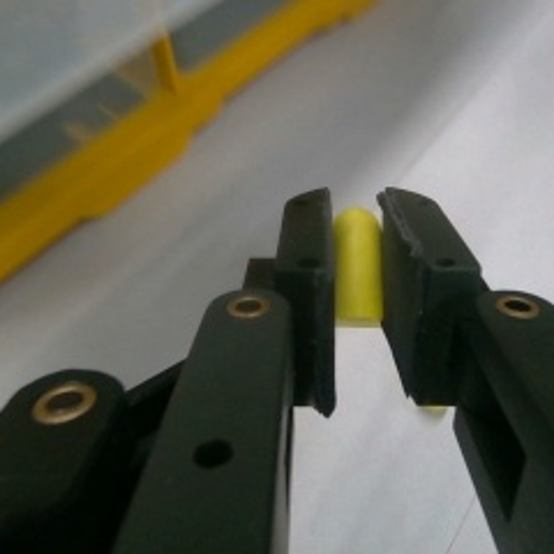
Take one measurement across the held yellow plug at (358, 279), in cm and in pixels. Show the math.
Real size: about 2.9 cm
Edge pixels: (358, 208), (358, 326)
Size in the image = 326 - 208 = 118 px
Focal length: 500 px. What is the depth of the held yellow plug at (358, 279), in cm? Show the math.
Depth = focal length * real size / size in the image = 500 * 2.9 / 118 = 12.3 cm
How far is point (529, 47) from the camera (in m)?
0.298
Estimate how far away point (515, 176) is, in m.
0.241
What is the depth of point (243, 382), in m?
0.064
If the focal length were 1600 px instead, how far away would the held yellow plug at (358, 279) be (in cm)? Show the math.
Depth = focal length * real size / size in the image = 1600 * 2.9 / 118 = 39.3 cm
